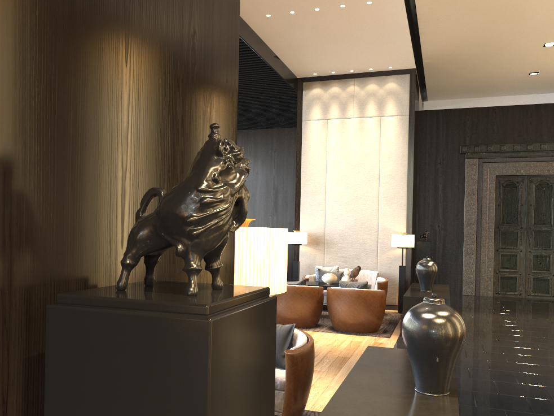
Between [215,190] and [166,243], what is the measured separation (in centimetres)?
11

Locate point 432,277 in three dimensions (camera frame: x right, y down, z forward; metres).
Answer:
(2.19, 0.98, 6.99)

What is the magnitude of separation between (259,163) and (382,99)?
4.61 m

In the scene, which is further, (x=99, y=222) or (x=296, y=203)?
(x=296, y=203)

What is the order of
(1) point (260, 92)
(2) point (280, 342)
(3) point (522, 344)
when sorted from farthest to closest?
1. (1) point (260, 92)
2. (3) point (522, 344)
3. (2) point (280, 342)

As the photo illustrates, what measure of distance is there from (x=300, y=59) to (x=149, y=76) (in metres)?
7.79

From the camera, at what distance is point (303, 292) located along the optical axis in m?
6.66

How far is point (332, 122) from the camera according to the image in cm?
919

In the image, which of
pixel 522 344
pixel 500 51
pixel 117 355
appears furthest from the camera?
pixel 500 51

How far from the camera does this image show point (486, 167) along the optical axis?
1111 cm

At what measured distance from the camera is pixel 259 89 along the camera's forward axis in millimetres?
9353

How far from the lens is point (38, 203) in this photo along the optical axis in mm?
703

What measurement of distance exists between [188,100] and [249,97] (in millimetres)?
9064

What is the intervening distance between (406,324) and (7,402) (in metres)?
2.10

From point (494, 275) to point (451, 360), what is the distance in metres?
9.58

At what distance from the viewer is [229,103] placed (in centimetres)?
133

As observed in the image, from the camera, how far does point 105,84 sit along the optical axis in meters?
0.85

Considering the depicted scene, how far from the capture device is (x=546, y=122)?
10786mm

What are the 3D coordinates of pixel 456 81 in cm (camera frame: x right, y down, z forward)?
(357, -251, 1010)

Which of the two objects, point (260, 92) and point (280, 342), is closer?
point (280, 342)

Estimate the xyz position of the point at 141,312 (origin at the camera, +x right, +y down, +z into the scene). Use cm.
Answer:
(-16, 13, 60)

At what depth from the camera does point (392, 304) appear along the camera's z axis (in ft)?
28.4

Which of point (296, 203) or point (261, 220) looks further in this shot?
point (261, 220)
